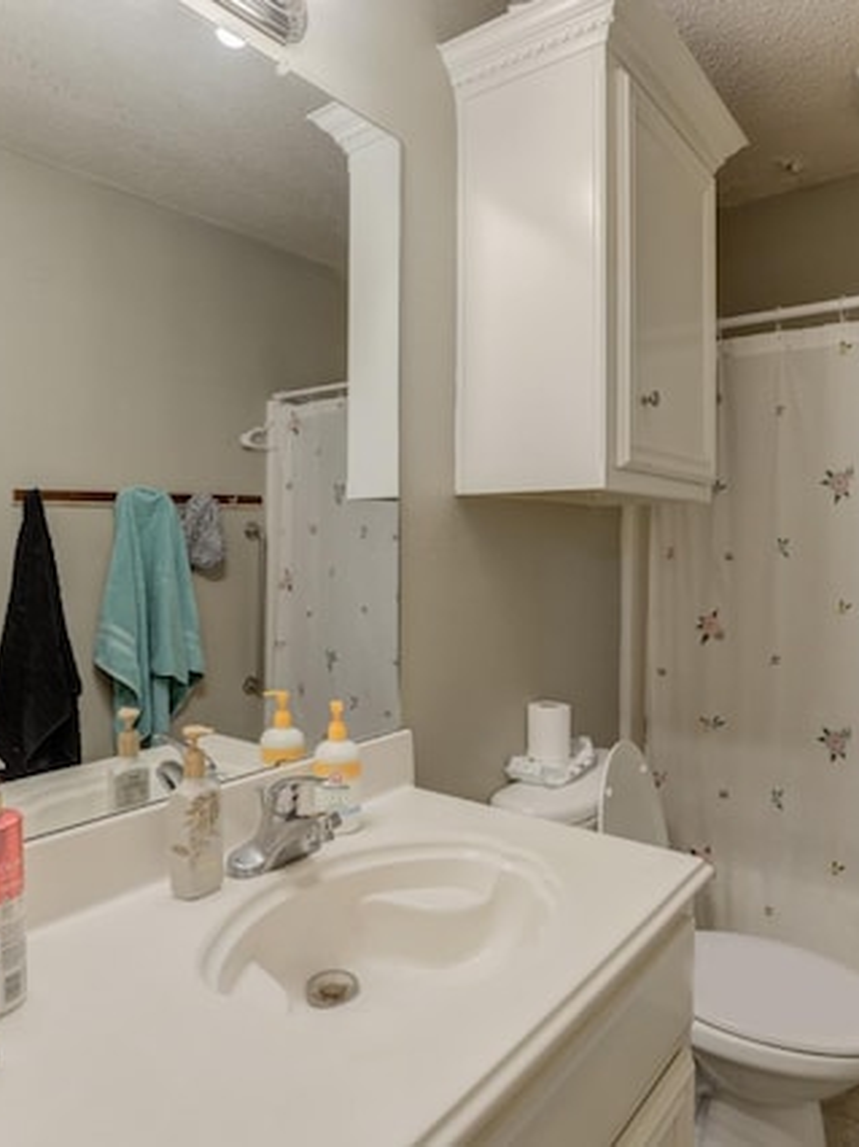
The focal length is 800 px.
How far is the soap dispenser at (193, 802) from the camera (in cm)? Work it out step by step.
Opposite edges: (194, 724), (194, 901)
Real span ≈ 20.3 cm
Span in the image = 901 - 724 = 177 px
Depth = focal length × real span / span in the image = 800 × 20.3 / 177 = 91.8 cm
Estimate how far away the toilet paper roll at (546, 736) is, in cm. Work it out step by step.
Opposite edges: (549, 700), (549, 764)
Real span ≈ 13.0 cm
Span in the image = 764 - 700 = 64 px
Depth = focal length × real span / span in the image = 800 × 13.0 / 64 = 162.5 cm
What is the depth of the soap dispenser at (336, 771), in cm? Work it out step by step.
Opposite edges: (333, 699), (343, 831)
Real span ≈ 19.2 cm
Span in the image = √((343 - 333)² + (831 - 699)²) = 132 px
Depth = focal length × real span / span in the image = 800 × 19.2 / 132 = 116.4 cm
